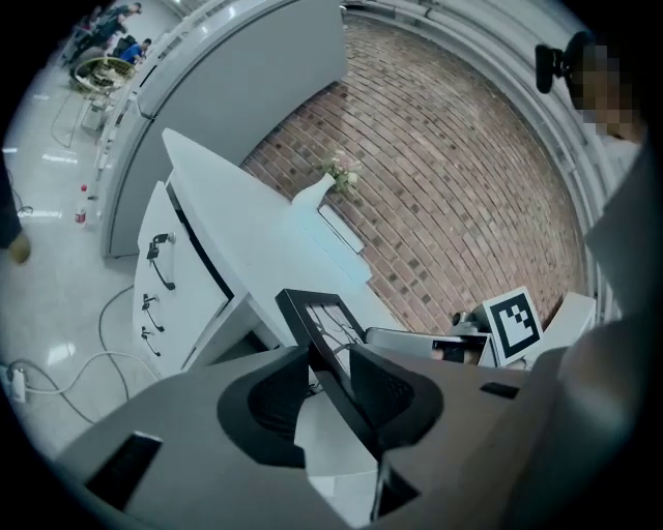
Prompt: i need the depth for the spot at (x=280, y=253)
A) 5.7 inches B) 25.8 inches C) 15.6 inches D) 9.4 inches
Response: D) 9.4 inches

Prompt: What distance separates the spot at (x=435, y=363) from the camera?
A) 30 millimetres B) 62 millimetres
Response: B) 62 millimetres

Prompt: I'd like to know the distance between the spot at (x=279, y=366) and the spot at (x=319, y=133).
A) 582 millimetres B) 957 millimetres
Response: B) 957 millimetres

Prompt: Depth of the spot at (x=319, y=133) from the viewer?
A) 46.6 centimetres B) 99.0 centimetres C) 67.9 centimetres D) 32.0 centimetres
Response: C) 67.9 centimetres

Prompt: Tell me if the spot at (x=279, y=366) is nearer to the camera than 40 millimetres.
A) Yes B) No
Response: B) No

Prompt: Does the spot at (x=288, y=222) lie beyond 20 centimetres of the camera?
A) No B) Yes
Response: B) Yes

